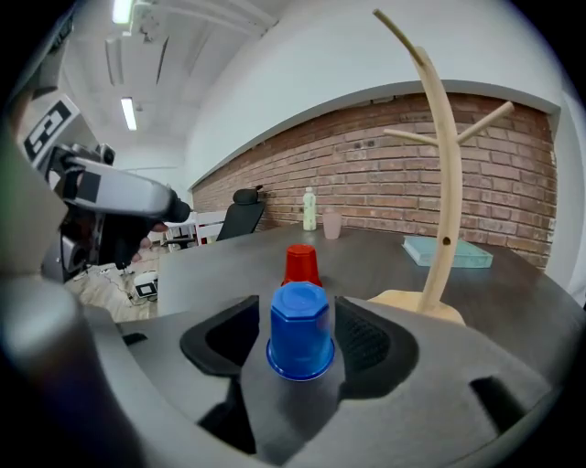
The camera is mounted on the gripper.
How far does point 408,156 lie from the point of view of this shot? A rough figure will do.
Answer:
Approx. 48 centimeters
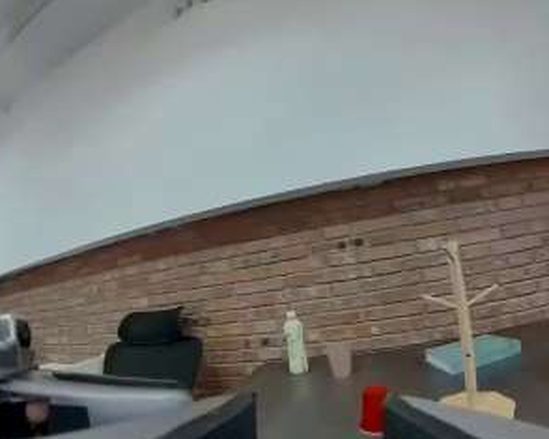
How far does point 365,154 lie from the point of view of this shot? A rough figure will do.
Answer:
Approx. 103 centimeters
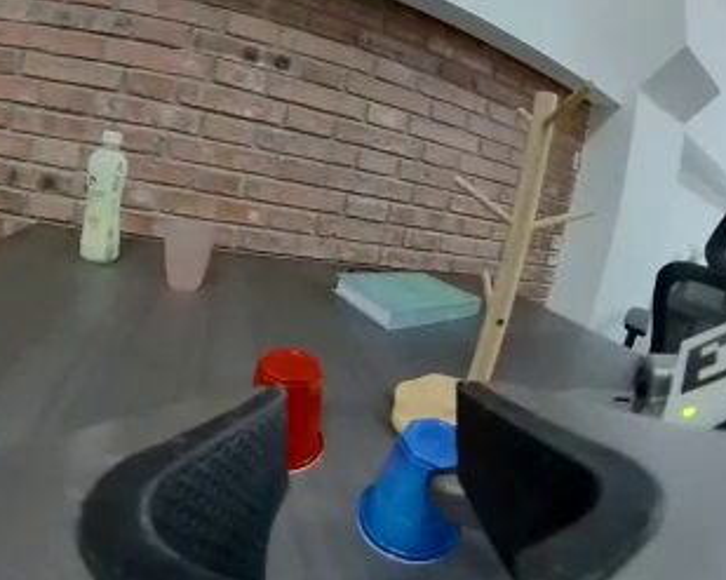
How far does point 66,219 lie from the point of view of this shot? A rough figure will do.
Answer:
Approx. 63 centimeters
